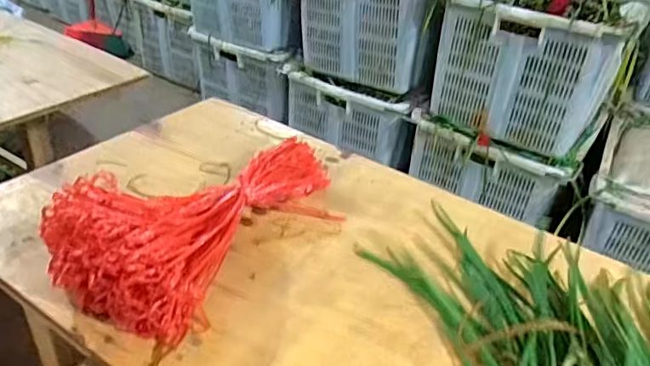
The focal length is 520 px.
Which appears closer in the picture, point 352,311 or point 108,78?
point 352,311

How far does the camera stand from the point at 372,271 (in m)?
0.571

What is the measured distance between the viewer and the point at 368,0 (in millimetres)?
1590

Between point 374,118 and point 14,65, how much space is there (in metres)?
1.066

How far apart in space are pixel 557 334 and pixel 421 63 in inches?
48.45

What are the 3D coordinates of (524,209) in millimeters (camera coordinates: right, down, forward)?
(583, 78, 1530)

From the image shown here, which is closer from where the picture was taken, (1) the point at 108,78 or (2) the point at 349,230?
(2) the point at 349,230

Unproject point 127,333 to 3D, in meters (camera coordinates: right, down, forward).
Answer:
(-0.179, 0.136, 0.474)

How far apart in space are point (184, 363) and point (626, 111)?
6.380 ft

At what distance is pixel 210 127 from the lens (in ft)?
2.743

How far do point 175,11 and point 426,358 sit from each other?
232.7 cm

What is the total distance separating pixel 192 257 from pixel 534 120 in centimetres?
116.9

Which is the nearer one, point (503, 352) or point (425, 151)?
point (503, 352)

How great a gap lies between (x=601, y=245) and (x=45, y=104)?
1340mm

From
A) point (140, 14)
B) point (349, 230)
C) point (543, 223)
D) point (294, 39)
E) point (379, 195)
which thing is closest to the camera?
point (349, 230)

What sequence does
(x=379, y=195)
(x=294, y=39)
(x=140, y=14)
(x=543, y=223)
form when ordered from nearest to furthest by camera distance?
1. (x=379, y=195)
2. (x=543, y=223)
3. (x=294, y=39)
4. (x=140, y=14)

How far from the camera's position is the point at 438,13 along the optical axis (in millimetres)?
1485

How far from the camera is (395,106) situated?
1.695m

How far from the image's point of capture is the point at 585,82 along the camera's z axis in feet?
4.281

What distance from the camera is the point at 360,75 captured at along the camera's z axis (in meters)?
1.718

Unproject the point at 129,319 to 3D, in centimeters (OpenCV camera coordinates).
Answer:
(-17.7, 12.3, 47.3)

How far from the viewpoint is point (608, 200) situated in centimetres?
131.9

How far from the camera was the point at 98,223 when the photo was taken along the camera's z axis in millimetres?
456
